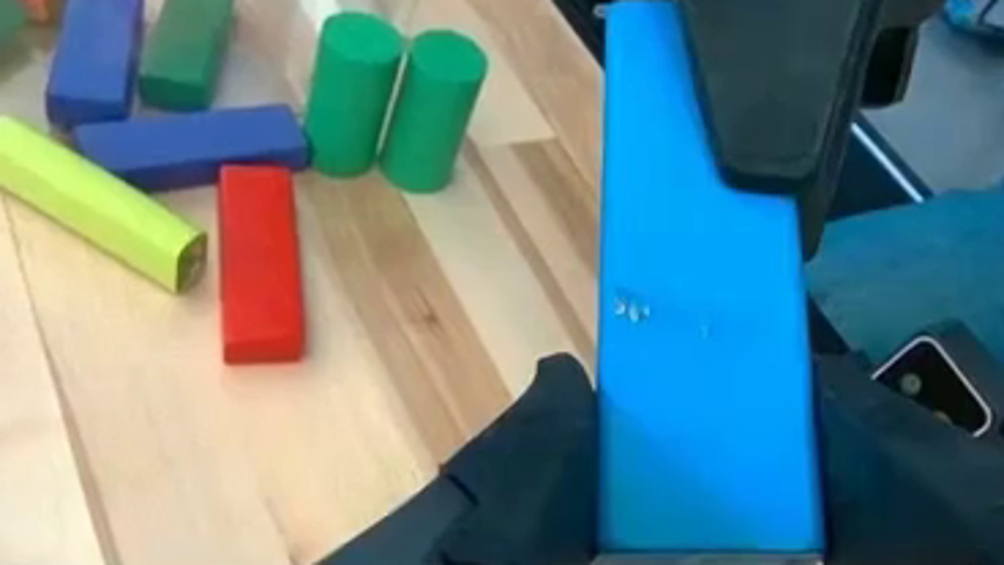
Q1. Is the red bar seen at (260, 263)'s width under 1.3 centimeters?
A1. No

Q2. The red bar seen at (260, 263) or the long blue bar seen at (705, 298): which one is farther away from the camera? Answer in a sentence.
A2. Of the red bar seen at (260, 263) and the long blue bar seen at (705, 298), the one with the larger depth is the red bar.

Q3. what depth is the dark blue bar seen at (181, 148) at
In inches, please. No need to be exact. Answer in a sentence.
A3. The camera sees the dark blue bar seen at (181, 148) at a depth of 12 inches.

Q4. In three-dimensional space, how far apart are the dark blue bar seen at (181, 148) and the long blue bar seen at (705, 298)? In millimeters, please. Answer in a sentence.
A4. Measured point to point, the dark blue bar seen at (181, 148) and the long blue bar seen at (705, 298) are 267 millimeters apart.

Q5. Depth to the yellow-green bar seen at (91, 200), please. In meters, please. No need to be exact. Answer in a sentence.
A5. The range from the camera to the yellow-green bar seen at (91, 200) is 0.27 meters.

